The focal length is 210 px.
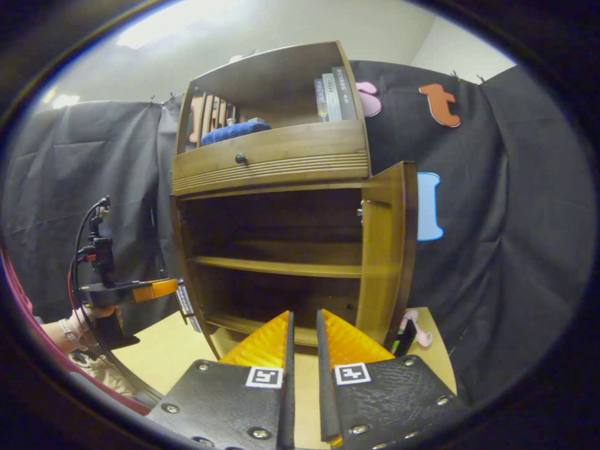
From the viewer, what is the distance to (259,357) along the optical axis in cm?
7.8

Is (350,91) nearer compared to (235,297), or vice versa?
(350,91)

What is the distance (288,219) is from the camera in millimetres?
737

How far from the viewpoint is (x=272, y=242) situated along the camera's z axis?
28.49 inches

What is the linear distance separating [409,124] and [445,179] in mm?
287

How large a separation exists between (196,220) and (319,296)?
54.9 centimetres

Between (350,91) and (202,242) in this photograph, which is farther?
(202,242)

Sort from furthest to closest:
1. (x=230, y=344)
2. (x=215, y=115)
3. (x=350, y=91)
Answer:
(x=215, y=115)
(x=230, y=344)
(x=350, y=91)

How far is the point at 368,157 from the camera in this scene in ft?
1.171

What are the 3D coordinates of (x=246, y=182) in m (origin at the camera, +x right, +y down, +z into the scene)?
(-0.115, -0.105, 0.412)

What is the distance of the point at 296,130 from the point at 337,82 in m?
0.282

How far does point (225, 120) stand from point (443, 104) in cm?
94.9

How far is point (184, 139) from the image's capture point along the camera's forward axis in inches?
18.60

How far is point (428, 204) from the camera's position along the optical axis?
0.659 metres

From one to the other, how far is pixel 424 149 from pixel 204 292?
3.323 feet

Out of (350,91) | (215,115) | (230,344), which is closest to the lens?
(350,91)

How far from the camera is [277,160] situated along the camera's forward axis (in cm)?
38.8

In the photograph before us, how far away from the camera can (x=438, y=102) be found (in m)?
0.551

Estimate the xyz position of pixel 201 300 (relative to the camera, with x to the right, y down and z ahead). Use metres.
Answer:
(-0.332, 0.286, 0.573)

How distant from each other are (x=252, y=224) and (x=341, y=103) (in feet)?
1.924

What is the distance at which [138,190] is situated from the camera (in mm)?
640

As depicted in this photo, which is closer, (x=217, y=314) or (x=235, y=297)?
(x=217, y=314)

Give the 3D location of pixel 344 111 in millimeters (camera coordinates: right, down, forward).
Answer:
(116, -337, 437)
